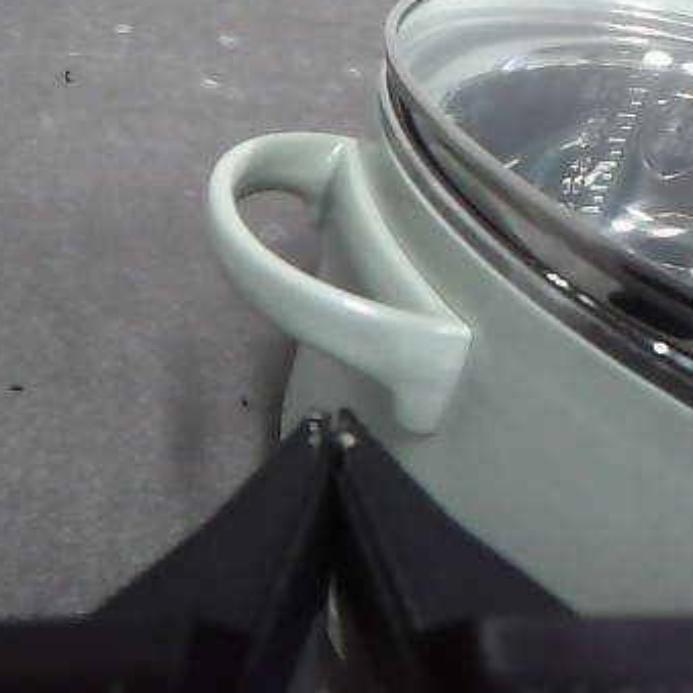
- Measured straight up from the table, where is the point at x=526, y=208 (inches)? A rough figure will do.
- 6 inches
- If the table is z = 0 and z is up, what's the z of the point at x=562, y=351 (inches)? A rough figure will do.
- 5 inches
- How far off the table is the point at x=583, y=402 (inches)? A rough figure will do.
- 5 inches
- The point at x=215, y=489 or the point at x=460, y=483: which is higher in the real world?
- the point at x=460, y=483
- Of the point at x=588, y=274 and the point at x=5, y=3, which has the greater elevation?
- the point at x=588, y=274
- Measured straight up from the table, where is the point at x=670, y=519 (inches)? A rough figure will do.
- 4 inches
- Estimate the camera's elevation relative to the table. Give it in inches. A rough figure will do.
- 8 inches
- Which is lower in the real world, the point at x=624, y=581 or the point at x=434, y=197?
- the point at x=624, y=581
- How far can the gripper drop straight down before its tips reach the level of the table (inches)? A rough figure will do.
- 5 inches
